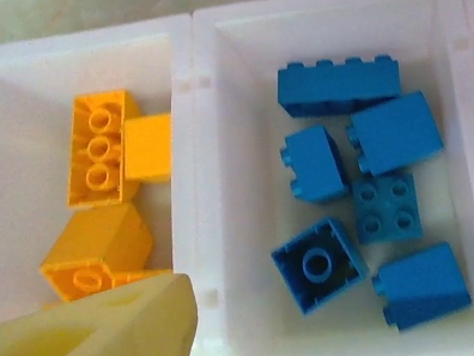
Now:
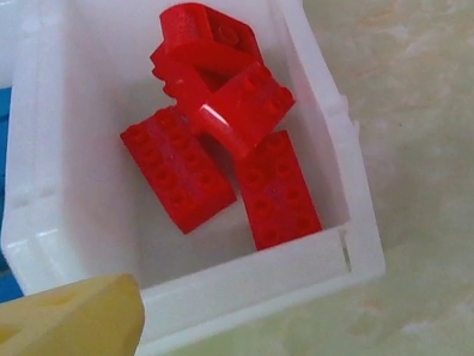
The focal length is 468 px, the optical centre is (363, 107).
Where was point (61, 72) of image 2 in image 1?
out of view
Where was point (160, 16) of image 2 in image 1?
out of view
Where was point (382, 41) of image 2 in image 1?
out of view
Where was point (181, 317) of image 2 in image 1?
out of view
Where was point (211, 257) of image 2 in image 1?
out of view
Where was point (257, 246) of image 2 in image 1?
out of view
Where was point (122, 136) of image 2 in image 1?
out of view
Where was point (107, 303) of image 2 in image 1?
on the gripper
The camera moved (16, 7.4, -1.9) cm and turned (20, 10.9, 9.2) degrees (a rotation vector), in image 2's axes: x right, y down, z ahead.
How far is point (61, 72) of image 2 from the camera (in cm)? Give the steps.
Same point in image 1: out of view, so can't triangulate
Estimated depth ~ 20.3 cm
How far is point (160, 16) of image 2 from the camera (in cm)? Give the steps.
Same point in image 1: out of view, so can't triangulate
Estimated depth ~ 26.0 cm
